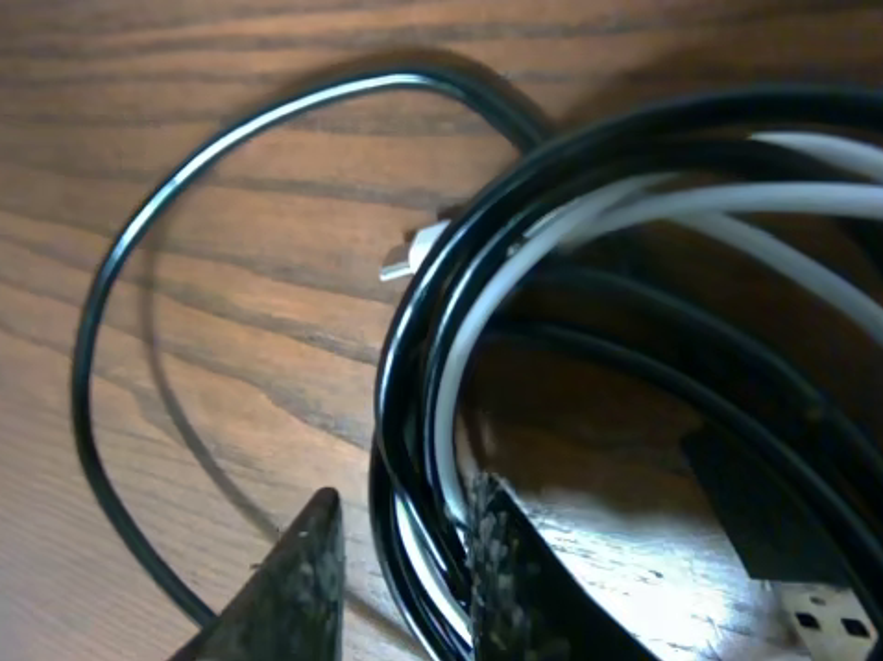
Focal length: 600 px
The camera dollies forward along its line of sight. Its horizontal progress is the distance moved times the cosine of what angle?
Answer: about 63°
